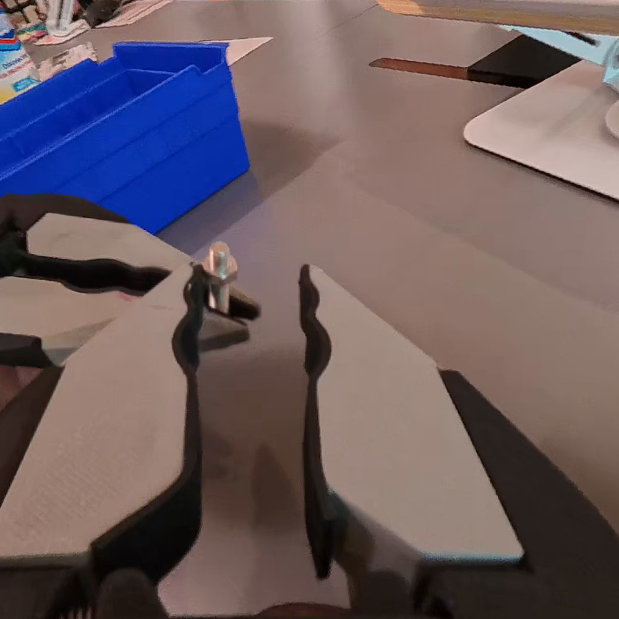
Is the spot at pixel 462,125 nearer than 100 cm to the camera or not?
Yes
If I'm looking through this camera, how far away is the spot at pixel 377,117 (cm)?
It's 45.4 cm away.
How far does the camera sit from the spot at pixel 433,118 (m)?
0.427 m, roughly.
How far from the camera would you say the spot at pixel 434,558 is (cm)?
I'd say 6.5 cm.
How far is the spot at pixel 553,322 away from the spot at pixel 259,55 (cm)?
My estimate is 59.3 cm.
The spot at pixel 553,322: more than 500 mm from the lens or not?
No
